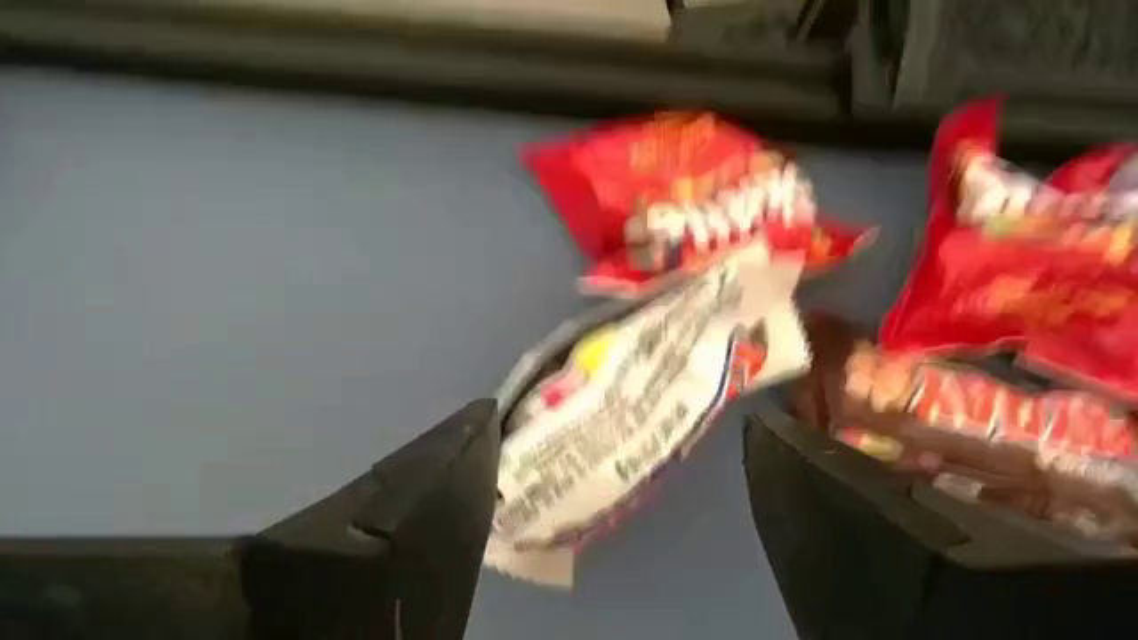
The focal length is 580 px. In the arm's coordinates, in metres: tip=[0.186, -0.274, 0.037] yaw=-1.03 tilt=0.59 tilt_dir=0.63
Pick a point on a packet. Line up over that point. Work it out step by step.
Packet: at (681, 349)
Going straight down, the gripper lands at: (624, 424)
Gap right in the image ~ 0.013 m
Gap up in the image ~ 0.017 m
Image right, in the arm's axes = (cos(yaw), sin(yaw)) = (cos(-1.03), sin(-1.03)) = (0.515, -0.857)
Image up, in the arm's axes = (-sin(yaw), cos(yaw)) = (0.857, 0.515)
Move = gap right * image right + gap up * image up = 0.013 * (0.515, -0.857) + 0.017 * (0.857, 0.515) = (0.021, -0.002) m
Goal = tip + move = (0.186, -0.274) + (0.021, -0.002) = (0.207, -0.276) m
Length of the move = sqrt(0.021**2 + (-0.002)**2) = 0.021 m
Lined up before the move (within 0.02 m)? 0.021 >= 0.02, so no
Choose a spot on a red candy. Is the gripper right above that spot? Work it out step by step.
Red candy: at (1021, 285)
Going straight down, the gripper lands at: (624, 424)
Gap right in the image ~ 0.091 m
Gap up in the image ~ 0.032 m
Image right, in the arm's axes = (cos(yaw), sin(yaw)) = (cos(-1.03), sin(-1.03)) = (0.515, -0.857)
Image up, in the arm's axes = (-sin(yaw), cos(yaw)) = (0.857, 0.515)
Move = gap right * image right + gap up * image up = 0.091 * (0.515, -0.857) + 0.032 * (0.857, 0.515) = (0.074, -0.062) m
Goal = tip + move = (0.186, -0.274) + (0.074, -0.062) = (0.260, -0.336) m
Length of the move = sqrt(0.074**2 + (-0.062)**2) = 0.097 m
Lined up (within 0.02 m)? 0.097 >= 0.02, so no
